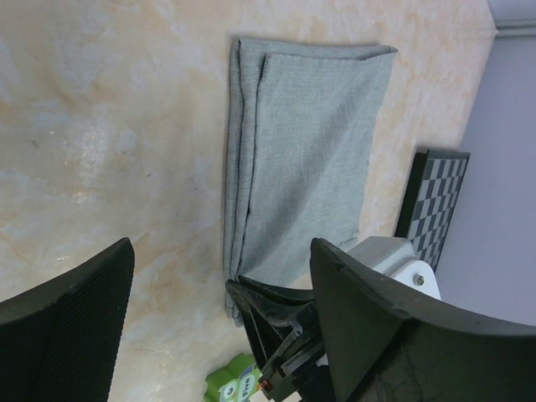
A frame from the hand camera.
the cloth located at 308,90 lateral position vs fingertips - right: 81 mm
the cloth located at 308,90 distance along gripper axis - 219 mm
